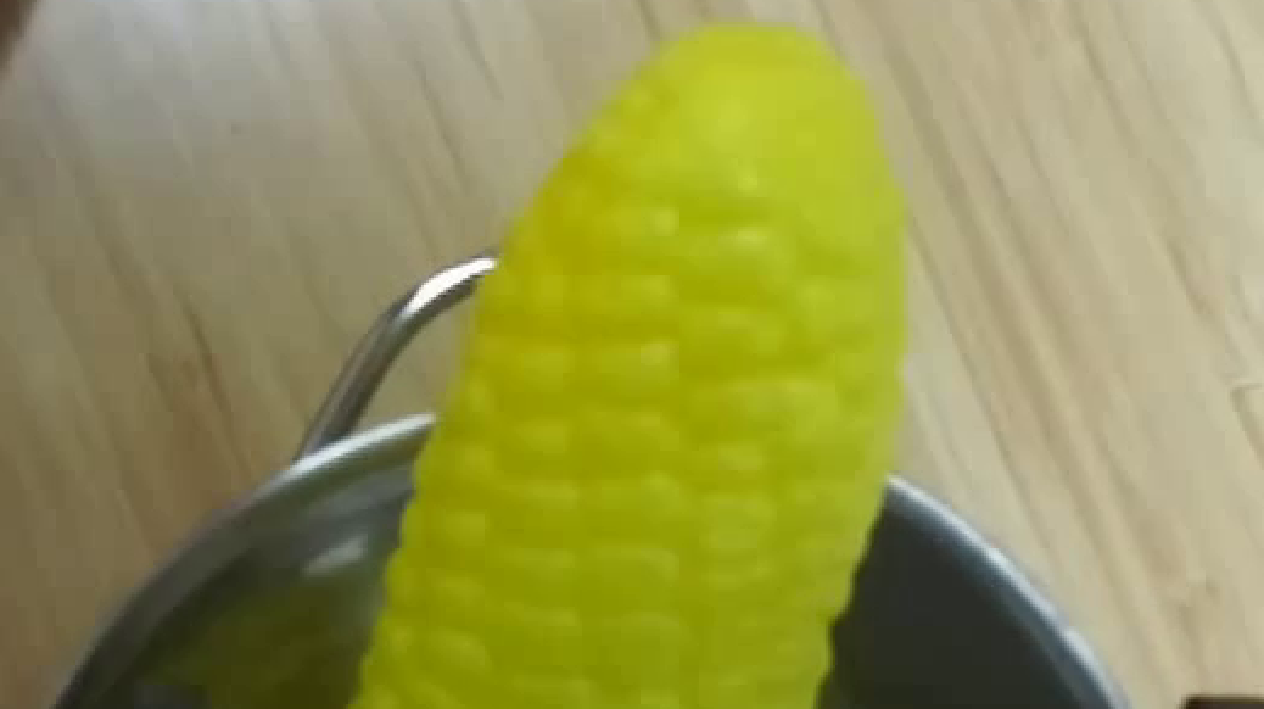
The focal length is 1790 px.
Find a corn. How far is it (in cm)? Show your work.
Pixel: (653, 459)
Opposite edges: (407, 513), (828, 634)
Span in pixels = sqrt((828 - 407)**2 + (634 - 513)**2) = 438 px
True span ~ 3.5 cm
Depth = focal length * true span / span in pixels = 1790 * 3.5 / 438 = 14.3 cm
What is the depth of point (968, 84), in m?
0.234
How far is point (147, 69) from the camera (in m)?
0.218
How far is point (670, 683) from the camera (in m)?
0.137
